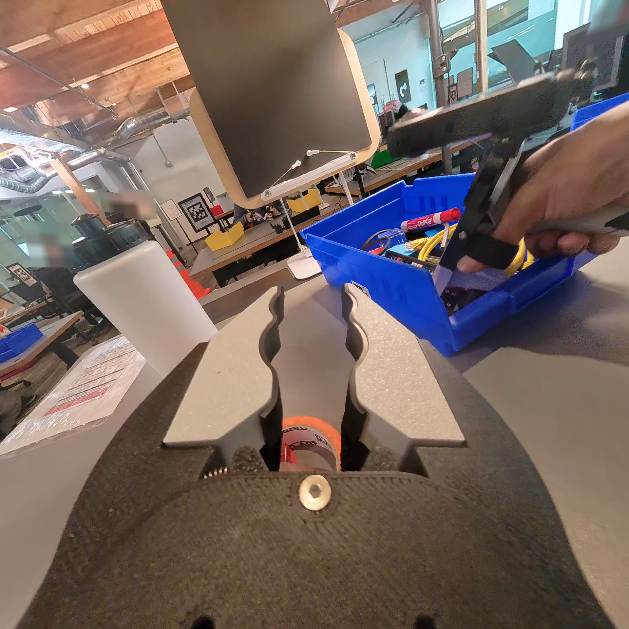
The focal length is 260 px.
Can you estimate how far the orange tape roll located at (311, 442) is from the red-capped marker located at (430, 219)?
36.7 centimetres.
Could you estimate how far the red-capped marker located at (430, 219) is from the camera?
41.2 centimetres.
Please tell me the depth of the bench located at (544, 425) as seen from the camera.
17.7 centimetres.
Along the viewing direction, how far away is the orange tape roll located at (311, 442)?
22.6 centimetres.
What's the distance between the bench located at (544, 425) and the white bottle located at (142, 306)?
31.5 centimetres.
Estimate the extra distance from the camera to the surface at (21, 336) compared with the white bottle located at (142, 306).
156.0 centimetres.
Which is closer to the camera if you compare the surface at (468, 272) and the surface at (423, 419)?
The surface at (423, 419).
